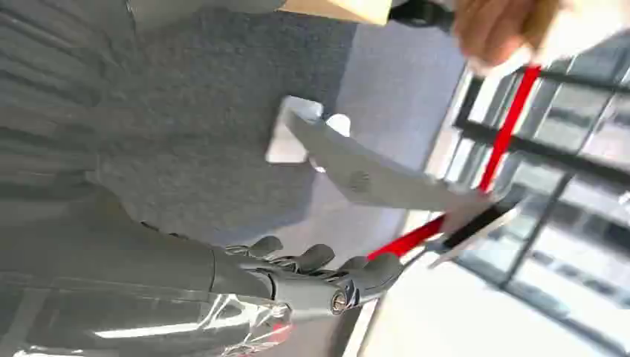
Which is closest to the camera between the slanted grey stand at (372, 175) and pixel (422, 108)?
The slanted grey stand at (372, 175)
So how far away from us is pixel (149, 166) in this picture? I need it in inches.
46.7 in
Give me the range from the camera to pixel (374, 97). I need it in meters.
2.100 m
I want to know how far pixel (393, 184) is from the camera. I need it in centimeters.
118.6 cm
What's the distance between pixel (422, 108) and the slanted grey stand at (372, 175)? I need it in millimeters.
1740 mm
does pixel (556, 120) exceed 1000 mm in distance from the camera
Yes
